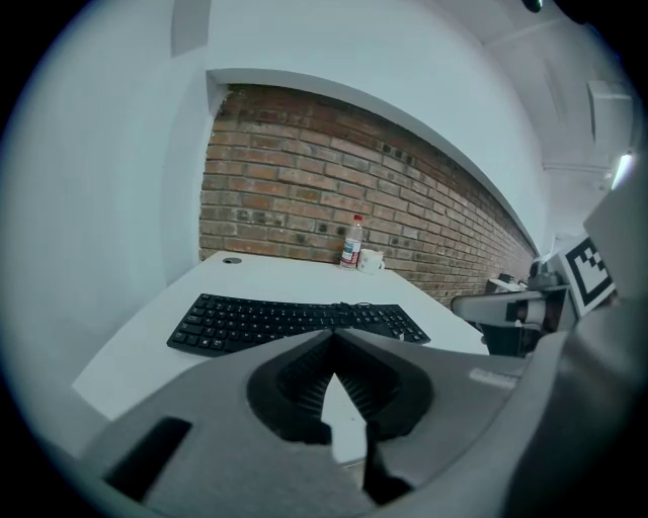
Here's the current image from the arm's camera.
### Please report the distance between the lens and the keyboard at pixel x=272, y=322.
22.9 cm

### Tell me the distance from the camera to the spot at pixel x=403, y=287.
53.4 cm

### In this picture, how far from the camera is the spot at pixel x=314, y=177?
54.2 cm

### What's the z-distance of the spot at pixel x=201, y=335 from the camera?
16.5 cm

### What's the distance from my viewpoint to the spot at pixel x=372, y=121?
51.4 cm

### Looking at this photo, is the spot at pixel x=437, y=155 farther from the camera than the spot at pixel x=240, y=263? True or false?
true

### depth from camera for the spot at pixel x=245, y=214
52.3 cm

